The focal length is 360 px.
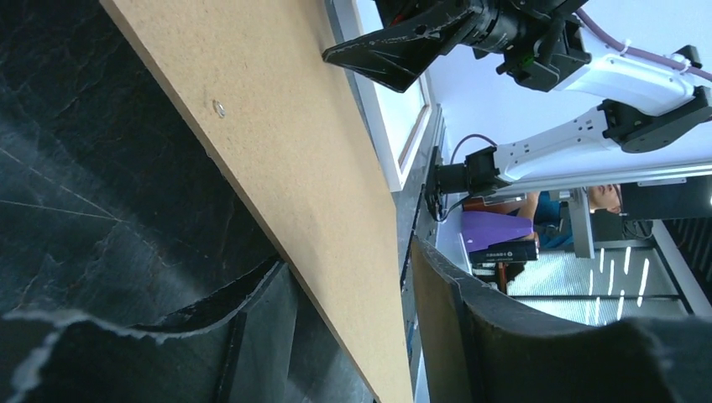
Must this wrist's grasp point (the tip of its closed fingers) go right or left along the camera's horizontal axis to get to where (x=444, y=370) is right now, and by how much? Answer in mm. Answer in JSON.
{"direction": "right", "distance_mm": 23}

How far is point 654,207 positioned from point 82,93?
1334 millimetres

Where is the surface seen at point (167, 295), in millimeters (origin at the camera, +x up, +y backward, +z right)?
(-44, -173, -93)

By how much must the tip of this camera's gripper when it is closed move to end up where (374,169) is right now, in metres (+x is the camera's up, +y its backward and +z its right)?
(0.056, -0.251, 0.015)

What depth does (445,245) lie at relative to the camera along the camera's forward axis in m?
0.830

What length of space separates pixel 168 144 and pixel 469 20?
0.733ft

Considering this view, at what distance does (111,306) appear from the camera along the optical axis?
0.487 feet

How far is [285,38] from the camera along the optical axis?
0.752 feet

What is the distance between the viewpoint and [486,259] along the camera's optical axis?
1160 mm

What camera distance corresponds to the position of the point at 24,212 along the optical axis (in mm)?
125

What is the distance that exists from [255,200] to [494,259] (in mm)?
1124

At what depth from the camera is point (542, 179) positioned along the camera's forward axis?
1046mm

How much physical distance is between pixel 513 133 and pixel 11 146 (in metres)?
1.055

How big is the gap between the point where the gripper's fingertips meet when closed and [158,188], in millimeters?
102

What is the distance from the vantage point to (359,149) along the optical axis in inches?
13.91

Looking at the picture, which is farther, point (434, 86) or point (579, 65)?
point (434, 86)

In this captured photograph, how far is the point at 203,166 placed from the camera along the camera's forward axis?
0.201 meters

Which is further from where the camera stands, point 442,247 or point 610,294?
point 610,294

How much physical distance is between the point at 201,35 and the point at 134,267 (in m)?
0.103

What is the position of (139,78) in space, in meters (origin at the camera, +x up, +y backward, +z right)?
(0.059, -0.170, -0.105)

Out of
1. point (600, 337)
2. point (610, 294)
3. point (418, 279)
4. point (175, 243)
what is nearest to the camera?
point (600, 337)

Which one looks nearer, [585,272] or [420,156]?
[420,156]

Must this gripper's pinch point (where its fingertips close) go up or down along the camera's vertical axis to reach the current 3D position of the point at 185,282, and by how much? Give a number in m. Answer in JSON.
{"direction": "down", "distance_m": 0.022}

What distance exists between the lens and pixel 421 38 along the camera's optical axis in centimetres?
28.1

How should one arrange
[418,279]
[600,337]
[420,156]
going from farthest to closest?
[420,156] > [418,279] > [600,337]

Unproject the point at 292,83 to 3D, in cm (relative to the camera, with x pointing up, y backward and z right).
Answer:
(7.3, -22.1, -4.2)

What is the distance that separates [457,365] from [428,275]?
0.108 feet
